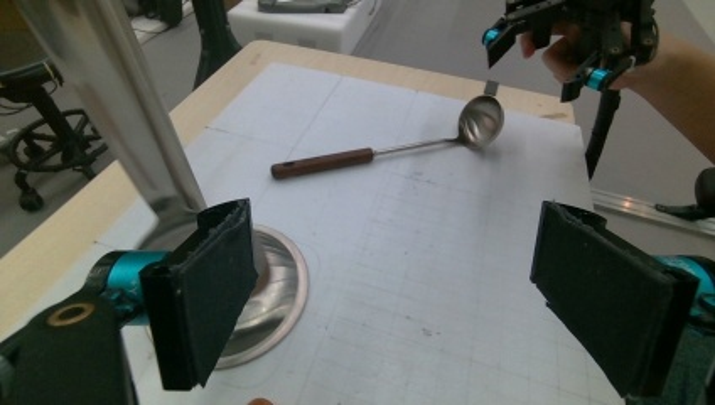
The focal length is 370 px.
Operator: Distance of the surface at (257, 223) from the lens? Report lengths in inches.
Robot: 15.5in
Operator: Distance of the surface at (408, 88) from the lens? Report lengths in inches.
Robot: 23.8in
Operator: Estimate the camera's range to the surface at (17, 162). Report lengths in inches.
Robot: 44.6in
